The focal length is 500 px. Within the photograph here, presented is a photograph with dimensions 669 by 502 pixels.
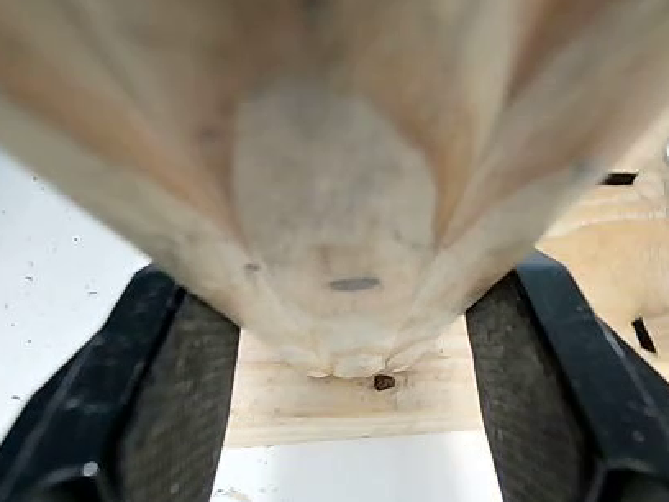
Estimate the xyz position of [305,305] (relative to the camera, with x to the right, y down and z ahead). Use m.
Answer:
(-0.004, 0.008, 0.072)

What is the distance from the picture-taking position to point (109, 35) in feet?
0.141

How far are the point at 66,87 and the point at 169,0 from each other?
0.046 feet

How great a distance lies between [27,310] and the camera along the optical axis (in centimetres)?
21.7

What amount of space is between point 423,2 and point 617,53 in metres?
0.020

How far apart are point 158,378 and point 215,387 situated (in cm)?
1.5

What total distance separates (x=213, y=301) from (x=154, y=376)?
14 mm

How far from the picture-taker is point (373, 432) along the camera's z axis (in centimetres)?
18.1

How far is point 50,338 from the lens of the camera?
8.34 inches

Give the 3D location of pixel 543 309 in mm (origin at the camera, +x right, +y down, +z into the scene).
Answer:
(27, 8, 65)

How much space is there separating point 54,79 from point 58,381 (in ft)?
0.116

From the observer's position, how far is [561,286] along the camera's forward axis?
0.068 meters

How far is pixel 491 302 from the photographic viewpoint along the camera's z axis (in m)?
0.075

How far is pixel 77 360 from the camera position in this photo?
62 millimetres

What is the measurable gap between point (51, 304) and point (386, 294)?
199 mm

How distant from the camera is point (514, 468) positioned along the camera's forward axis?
7.0 centimetres

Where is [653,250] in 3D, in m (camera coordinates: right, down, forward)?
(0.142, 0.000, 0.221)

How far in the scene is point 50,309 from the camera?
0.716 ft
